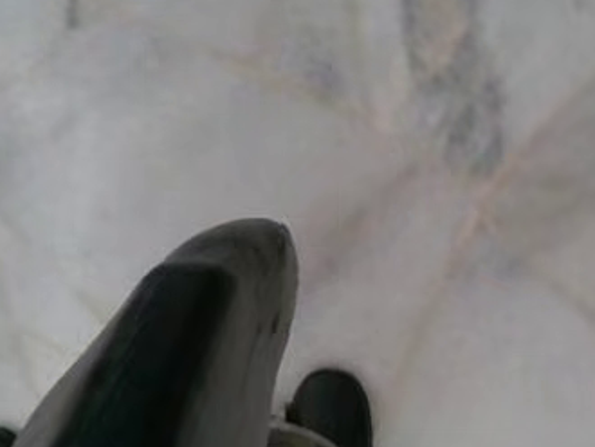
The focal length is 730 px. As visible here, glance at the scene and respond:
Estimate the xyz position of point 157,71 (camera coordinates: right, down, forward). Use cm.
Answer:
(-12.8, -14.2, 70.7)

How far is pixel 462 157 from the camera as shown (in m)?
0.649

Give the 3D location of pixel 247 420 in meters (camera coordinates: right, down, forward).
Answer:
(-0.005, 0.020, 0.077)

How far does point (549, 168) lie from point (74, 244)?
439 mm

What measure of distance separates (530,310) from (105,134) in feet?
1.389

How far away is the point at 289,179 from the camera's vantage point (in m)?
0.674

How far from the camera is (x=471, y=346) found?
2.061 feet

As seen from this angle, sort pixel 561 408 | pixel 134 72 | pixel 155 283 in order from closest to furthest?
1. pixel 155 283
2. pixel 561 408
3. pixel 134 72

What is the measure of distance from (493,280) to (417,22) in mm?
248

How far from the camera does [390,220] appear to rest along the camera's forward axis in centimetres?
65.3

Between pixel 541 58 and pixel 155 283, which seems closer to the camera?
pixel 155 283

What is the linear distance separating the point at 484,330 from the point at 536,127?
19.0 cm

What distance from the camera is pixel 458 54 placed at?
661mm

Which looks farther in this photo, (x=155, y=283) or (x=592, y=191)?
(x=592, y=191)

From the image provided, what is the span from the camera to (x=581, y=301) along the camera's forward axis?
61.6 centimetres

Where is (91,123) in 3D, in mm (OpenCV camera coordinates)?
(-190, -93, 714)

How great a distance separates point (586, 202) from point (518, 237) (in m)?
0.069

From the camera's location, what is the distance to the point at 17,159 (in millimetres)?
723

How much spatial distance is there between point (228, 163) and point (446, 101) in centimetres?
20.8

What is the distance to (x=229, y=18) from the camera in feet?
2.298

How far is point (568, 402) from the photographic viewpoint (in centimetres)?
61.0

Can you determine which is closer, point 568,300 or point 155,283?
point 155,283

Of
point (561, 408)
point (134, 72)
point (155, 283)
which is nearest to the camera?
point (155, 283)
